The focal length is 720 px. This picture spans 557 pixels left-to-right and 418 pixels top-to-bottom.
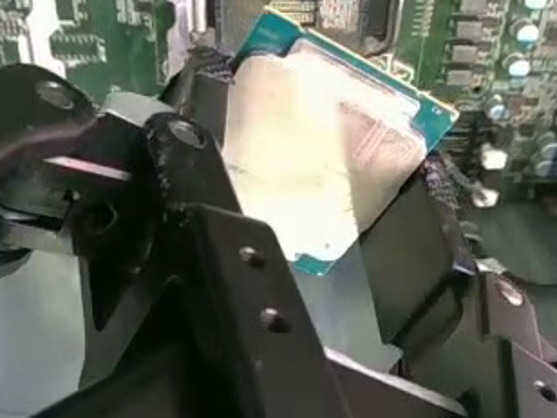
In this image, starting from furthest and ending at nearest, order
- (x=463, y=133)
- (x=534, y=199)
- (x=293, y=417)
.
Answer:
(x=534, y=199), (x=463, y=133), (x=293, y=417)

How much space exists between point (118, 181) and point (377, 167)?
0.061 meters

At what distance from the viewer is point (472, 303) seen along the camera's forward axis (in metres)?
0.117

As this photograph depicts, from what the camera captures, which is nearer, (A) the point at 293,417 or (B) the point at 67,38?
(A) the point at 293,417

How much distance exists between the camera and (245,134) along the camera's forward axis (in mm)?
142

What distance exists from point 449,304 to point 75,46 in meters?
0.215

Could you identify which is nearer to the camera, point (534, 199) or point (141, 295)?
point (141, 295)

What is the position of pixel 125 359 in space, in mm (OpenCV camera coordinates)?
(-20, 19, 93)

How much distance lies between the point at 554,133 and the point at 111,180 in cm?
25.7

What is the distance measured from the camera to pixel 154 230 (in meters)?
0.099

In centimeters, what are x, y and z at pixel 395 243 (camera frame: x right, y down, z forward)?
(2.3, 0.7, 14.5)

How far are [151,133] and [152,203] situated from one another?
0.049 ft

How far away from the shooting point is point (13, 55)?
291 millimetres

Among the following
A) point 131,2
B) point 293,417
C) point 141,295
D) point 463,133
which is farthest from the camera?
point 463,133

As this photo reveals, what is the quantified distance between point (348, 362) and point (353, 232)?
6.9 cm

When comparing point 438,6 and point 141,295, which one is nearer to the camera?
point 141,295

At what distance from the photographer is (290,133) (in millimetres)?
142

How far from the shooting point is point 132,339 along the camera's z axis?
9.4 cm

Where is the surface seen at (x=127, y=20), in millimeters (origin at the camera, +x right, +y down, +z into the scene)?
(-60, -75, 281)

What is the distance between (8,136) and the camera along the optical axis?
89mm

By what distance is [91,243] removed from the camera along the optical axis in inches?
4.14

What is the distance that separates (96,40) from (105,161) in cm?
19.8

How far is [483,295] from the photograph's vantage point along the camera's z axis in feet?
0.383
